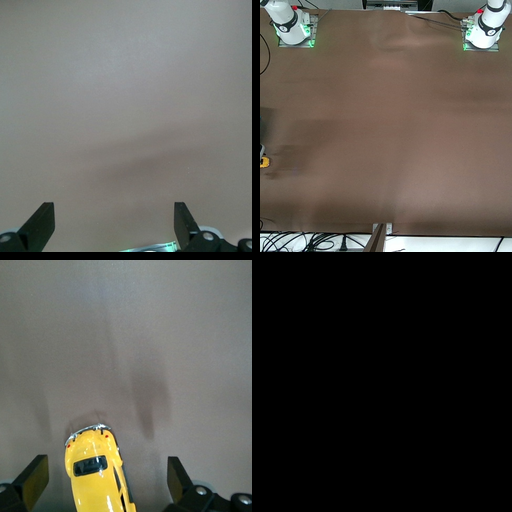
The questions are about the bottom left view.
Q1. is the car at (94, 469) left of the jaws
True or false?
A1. True

